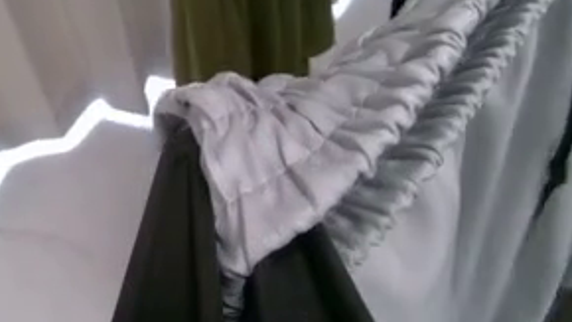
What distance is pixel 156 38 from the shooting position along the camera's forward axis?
139.0 cm

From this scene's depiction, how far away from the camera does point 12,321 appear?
1.10 meters

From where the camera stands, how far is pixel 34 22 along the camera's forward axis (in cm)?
117.0

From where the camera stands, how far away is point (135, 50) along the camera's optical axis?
136.8cm

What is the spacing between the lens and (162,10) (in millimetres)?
1354

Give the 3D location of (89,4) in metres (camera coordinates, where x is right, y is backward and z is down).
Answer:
(-0.388, -1.228, -0.311)

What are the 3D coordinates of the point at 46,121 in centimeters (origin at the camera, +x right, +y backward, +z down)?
(-51.7, -132.4, -8.6)

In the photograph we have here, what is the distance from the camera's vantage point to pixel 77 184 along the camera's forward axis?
1.31 metres

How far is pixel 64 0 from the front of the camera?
1189 millimetres

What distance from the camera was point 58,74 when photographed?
127.8 centimetres

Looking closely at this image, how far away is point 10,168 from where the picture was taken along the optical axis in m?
1.33
